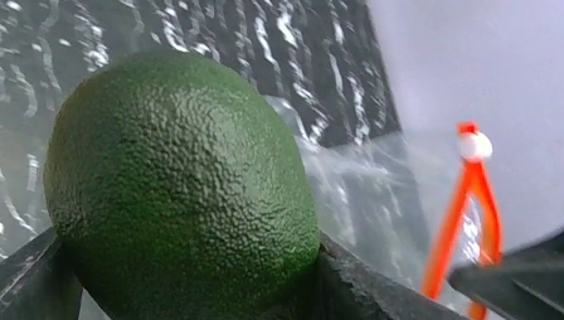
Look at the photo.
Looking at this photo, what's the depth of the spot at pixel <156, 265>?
10.0 centimetres from the camera.
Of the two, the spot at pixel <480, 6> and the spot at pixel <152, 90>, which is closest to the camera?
That would be the spot at pixel <152, 90>.
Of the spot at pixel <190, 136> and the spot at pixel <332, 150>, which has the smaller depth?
Should be the spot at pixel <190, 136>.
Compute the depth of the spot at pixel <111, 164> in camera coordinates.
9.7 centimetres or so.
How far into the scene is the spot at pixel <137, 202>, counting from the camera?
The camera is 9.8 centimetres from the spot at pixel <137, 202>.
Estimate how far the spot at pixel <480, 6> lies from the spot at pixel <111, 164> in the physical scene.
Approximately 82.8 centimetres.
